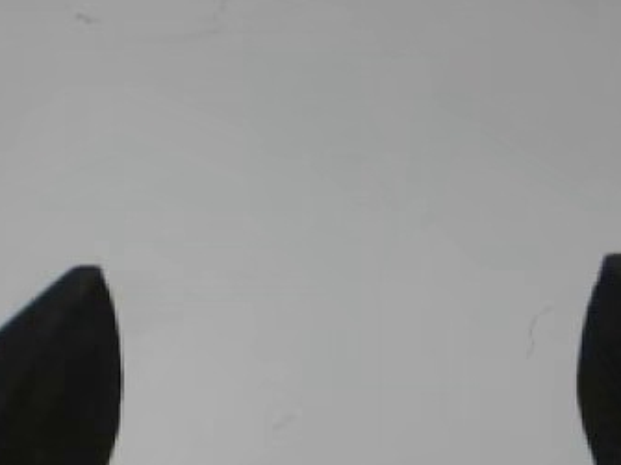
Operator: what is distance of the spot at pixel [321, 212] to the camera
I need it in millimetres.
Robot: about 380 mm
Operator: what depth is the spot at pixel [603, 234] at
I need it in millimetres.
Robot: about 370 mm
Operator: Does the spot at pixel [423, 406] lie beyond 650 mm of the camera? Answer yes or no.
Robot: no
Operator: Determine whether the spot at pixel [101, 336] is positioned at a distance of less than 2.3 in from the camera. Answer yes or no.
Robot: no
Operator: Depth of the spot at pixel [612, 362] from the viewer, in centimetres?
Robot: about 11.1 cm
